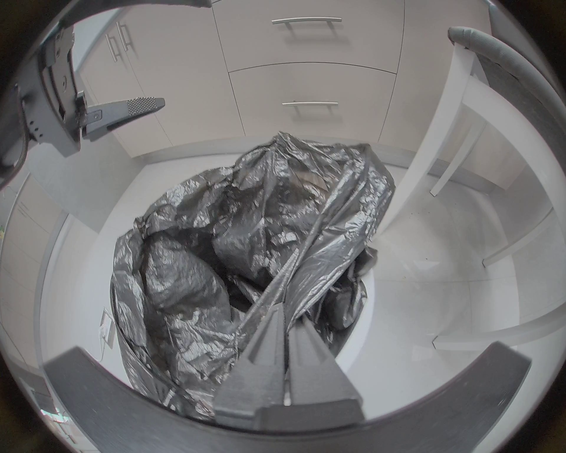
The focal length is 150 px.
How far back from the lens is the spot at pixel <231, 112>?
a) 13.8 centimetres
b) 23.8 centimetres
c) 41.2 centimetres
c
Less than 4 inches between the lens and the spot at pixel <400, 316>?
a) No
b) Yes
a
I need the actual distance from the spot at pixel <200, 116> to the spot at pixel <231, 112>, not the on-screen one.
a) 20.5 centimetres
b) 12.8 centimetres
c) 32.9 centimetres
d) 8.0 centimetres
b
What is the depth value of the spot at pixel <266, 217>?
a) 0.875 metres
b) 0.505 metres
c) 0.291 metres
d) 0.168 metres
d
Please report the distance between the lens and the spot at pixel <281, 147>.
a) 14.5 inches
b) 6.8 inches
b
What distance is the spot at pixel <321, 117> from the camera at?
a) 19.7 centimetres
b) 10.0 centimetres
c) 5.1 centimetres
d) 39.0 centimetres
d
